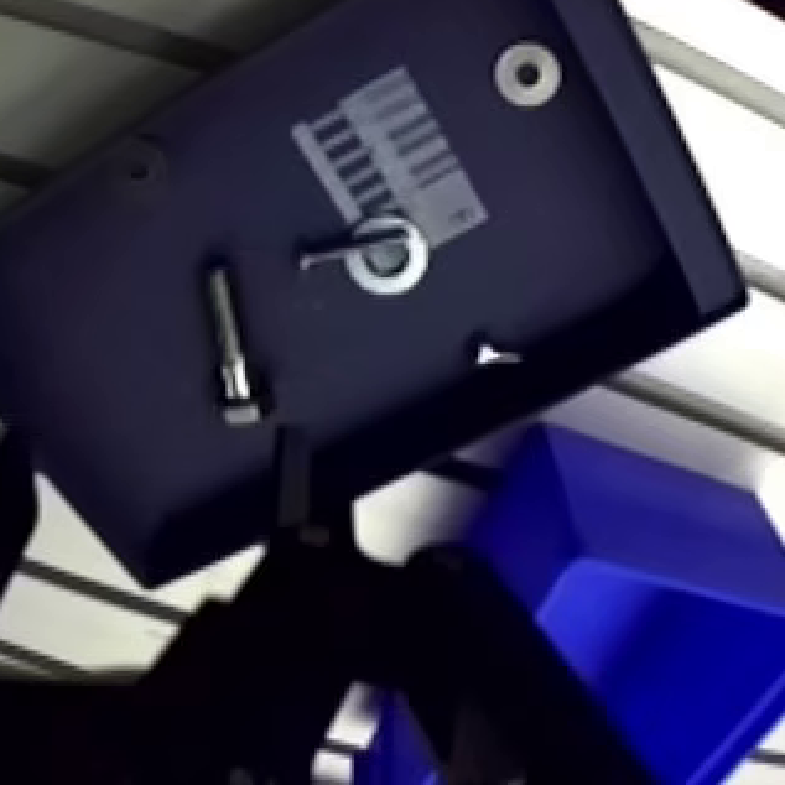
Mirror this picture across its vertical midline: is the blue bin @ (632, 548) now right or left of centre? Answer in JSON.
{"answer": "left"}
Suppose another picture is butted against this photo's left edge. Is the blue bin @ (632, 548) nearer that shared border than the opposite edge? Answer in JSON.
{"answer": "no"}
